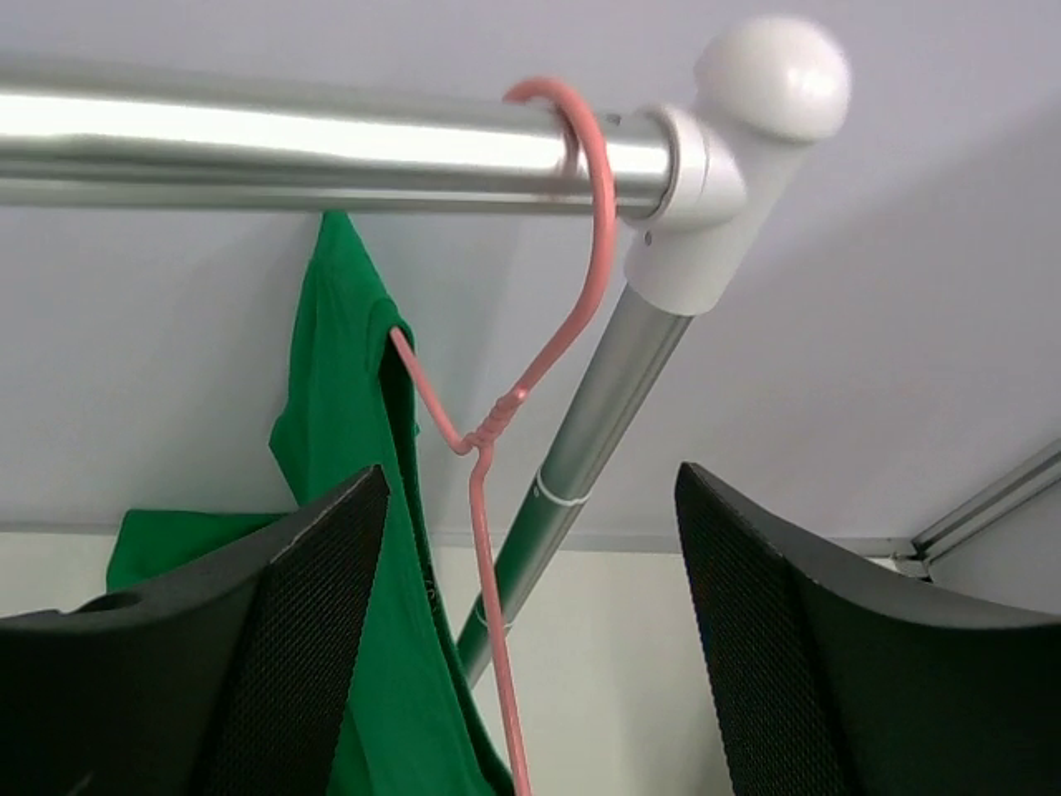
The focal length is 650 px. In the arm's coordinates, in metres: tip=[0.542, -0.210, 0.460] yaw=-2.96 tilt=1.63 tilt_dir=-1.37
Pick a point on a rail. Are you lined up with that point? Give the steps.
Rail: at (247, 146)
Going straight down, the gripper lands at: (445, 666)
Gap right in the image: about -0.060 m
Gap up in the image: about 0.002 m
Image right, in the arm's axes = (cos(yaw), sin(yaw)) = (cos(-2.96), sin(-2.96)) = (-0.984, -0.181)
Image up, in the arm's axes = (-sin(yaw), cos(yaw)) = (0.181, -0.984)
Move = gap right * image right + gap up * image up = -0.060 * (-0.984, -0.181) + 0.002 * (0.181, -0.984) = (0.059, 0.009) m
Goal = tip + move = (0.542, -0.210) + (0.059, 0.009) = (0.601, -0.201) m
Length of the move = sqrt(0.059^2 + 0.009^2) = 0.060 m
Lined up (within 0.02 m)? 0.060 >= 0.02, so no
